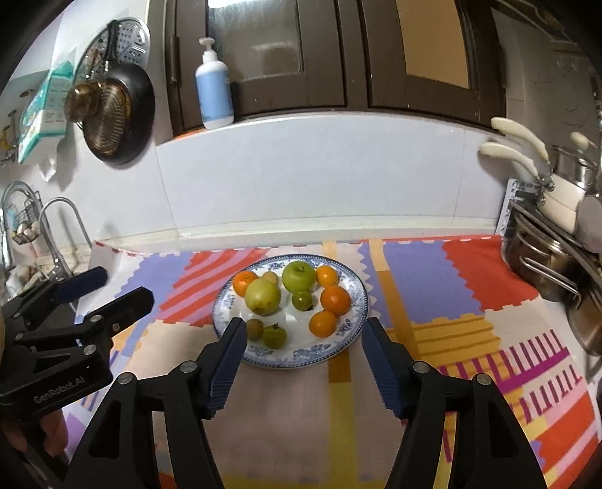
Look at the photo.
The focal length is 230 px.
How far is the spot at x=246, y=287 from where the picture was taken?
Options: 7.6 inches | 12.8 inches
12.8 inches
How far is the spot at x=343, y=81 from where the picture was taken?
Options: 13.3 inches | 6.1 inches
13.3 inches
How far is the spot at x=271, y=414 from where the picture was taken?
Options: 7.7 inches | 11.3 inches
7.7 inches
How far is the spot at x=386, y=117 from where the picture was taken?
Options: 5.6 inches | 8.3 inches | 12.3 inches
12.3 inches
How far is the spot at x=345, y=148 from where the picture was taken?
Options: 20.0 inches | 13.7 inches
13.7 inches
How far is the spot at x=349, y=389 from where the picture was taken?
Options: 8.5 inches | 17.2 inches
8.5 inches
